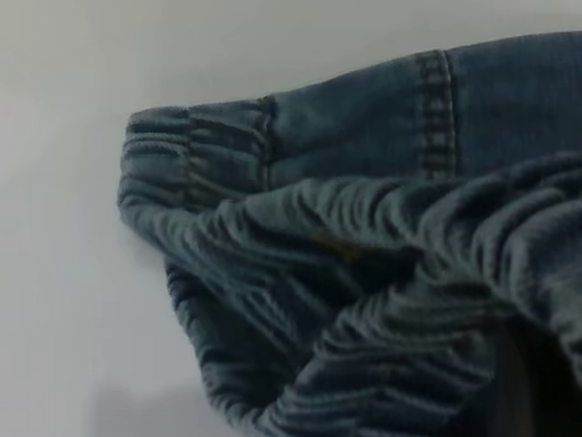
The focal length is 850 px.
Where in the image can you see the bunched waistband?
(380, 277)

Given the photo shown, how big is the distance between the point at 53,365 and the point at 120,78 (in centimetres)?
9.0

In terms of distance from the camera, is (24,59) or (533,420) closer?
(533,420)

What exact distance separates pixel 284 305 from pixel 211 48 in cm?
10.8

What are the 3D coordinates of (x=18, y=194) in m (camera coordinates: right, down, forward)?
(-0.083, -0.007, 0.262)

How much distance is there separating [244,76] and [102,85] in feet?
0.147

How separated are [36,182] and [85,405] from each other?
69 millimetres

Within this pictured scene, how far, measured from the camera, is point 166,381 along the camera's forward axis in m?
0.257

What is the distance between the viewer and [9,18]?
0.268 m

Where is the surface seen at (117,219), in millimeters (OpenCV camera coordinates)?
(-53, 0, 262)

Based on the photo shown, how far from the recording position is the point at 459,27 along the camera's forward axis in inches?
10.82

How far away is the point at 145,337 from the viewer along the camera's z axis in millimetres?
258

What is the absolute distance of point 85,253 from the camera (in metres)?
0.260

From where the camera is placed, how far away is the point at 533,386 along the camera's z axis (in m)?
0.107

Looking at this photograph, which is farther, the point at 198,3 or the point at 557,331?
the point at 198,3

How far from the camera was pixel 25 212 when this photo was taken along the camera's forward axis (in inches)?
10.28

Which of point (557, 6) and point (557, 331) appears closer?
point (557, 331)

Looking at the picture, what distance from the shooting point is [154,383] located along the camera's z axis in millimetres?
256
